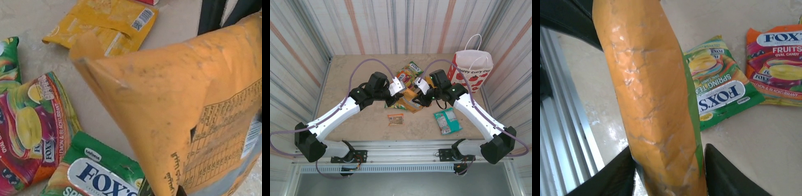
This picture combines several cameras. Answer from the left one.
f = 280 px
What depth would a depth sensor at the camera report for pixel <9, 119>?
36.1 cm

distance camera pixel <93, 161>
32.9 cm

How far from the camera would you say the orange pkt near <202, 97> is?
7.9 cm

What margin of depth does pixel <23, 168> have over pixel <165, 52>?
26.1 cm

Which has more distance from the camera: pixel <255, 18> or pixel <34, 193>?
pixel <34, 193>

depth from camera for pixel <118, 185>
31.0 cm

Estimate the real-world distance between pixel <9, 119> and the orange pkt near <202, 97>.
33.0 cm

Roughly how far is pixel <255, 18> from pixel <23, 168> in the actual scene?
31.9 cm

